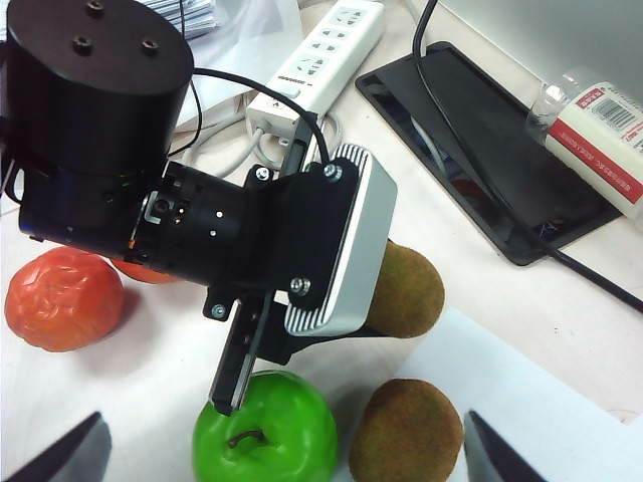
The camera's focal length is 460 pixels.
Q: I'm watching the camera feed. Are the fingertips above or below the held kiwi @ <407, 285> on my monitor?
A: Below
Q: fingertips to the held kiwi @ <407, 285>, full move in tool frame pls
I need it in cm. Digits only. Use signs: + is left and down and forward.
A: [-5, 7, 13]
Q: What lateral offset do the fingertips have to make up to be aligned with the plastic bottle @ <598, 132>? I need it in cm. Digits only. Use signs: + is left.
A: -20
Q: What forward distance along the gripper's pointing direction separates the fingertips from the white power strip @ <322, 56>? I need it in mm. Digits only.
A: 418
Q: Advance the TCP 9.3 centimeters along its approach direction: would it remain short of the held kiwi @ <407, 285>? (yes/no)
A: Yes
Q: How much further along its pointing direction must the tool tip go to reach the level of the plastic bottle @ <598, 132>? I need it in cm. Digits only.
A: 26
